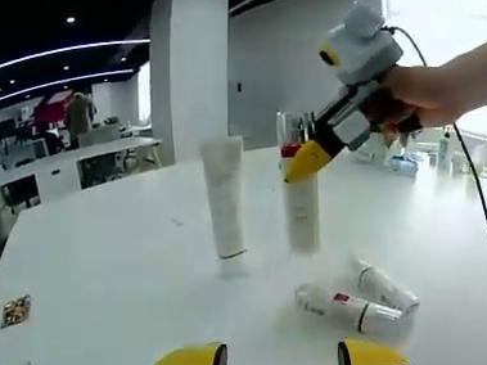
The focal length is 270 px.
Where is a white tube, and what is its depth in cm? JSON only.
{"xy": [221, 154], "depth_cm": 30.9}
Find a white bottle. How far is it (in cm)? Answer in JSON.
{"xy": [382, 289], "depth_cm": 29.7}
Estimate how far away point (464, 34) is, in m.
1.479
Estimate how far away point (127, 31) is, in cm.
316.8
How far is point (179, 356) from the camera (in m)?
0.088
